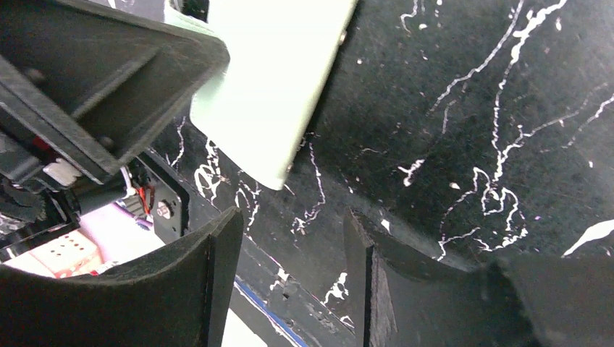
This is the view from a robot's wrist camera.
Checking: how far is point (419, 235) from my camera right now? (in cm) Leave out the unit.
15.5
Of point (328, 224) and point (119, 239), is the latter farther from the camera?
Yep.
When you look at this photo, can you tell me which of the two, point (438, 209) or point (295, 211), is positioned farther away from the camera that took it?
point (295, 211)
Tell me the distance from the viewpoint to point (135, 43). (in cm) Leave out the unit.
12.7
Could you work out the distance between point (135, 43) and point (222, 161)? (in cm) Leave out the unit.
11.3
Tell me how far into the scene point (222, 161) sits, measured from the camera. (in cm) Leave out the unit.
23.1
